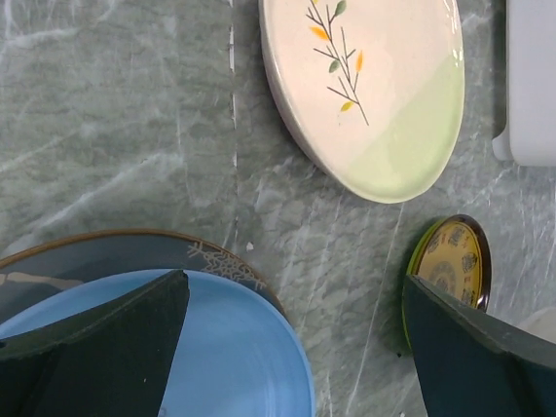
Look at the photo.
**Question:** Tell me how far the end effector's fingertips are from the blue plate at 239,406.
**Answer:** About 12.7 cm

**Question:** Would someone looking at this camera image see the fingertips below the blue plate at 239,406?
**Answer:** No

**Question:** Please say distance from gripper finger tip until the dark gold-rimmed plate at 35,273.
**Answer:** About 11.3 cm

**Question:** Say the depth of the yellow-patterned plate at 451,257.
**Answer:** About 38.9 cm

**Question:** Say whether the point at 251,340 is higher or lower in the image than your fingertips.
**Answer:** Lower

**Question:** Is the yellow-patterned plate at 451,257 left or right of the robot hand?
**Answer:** Right

